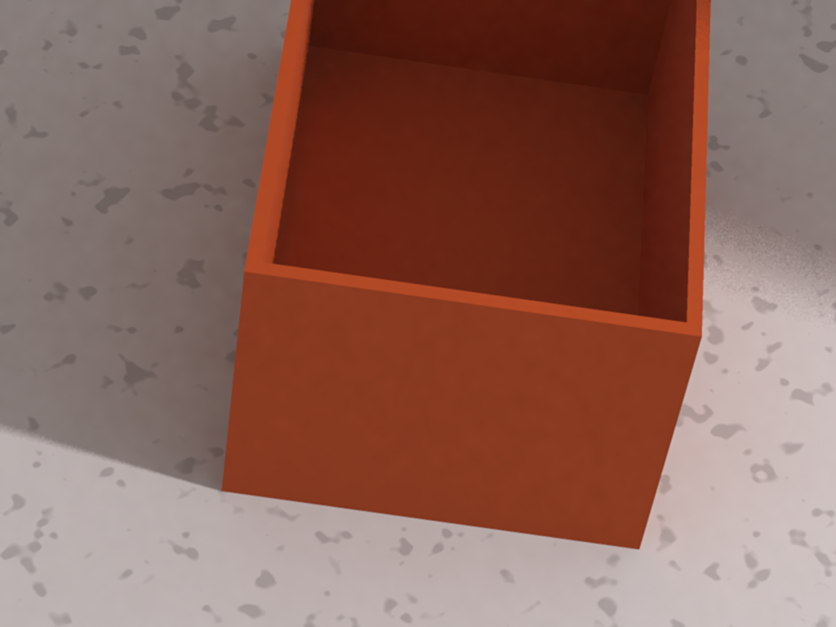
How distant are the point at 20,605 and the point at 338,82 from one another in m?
0.194

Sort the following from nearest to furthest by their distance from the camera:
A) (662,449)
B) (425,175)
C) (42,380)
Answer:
(662,449) < (42,380) < (425,175)

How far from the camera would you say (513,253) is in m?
0.751

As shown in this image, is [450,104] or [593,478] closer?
[593,478]

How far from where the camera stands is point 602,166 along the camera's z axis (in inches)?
30.55

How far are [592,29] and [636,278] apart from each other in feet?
0.249

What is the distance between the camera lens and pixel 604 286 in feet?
2.451

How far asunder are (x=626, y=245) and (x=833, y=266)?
58 millimetres

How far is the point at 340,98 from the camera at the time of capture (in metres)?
0.782

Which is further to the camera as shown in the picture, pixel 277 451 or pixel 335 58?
pixel 335 58

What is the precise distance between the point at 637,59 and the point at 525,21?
0.034 meters

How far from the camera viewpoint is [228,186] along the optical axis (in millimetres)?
759

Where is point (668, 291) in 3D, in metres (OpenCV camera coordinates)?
(0.060, -0.005, 0.681)

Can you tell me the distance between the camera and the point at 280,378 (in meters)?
0.658

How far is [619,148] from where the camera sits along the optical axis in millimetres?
781

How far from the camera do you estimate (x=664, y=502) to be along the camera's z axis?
0.706 metres

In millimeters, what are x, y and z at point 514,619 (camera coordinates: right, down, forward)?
(23, 73, 677)
